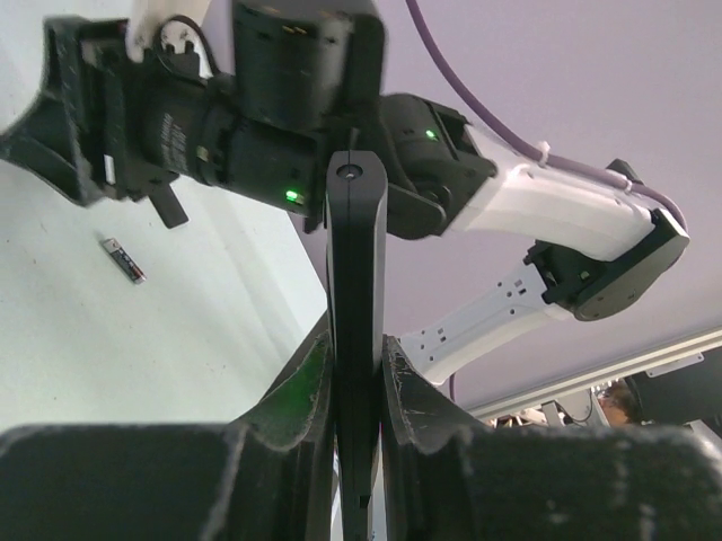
Measured from the camera, the remote control at (123, 260) is 353 mm away.
From the remote control at (123, 260) to the surface at (306, 215) it is 195 mm.
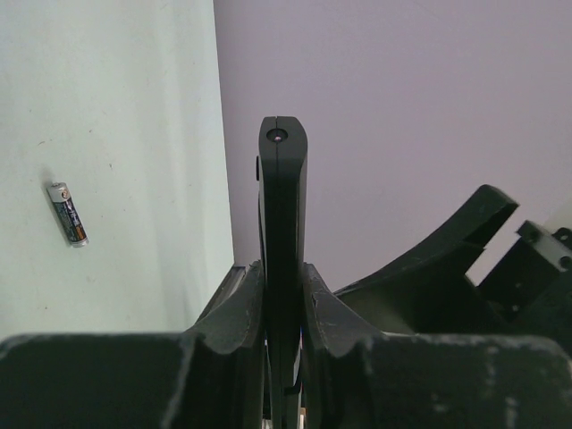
Measured from the camera, the bench at (125, 98) is 293 mm away.
From the surface at (460, 395) to the bench at (125, 98) it is 325 mm.
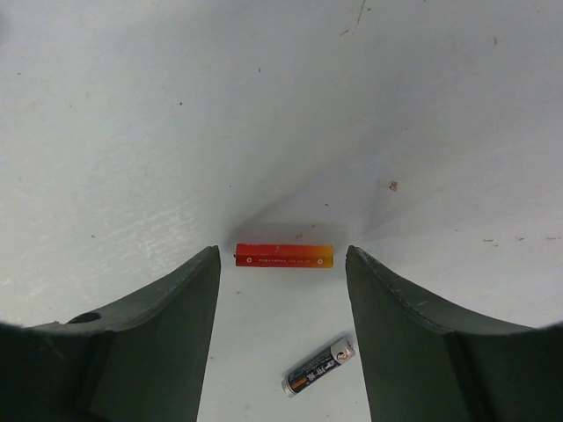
Measured from the camera, the dark grey battery at (318, 367) is 174 mm away.
From the red-orange battery at (284, 256) to the dark grey battery at (318, 367) it is 64 mm.
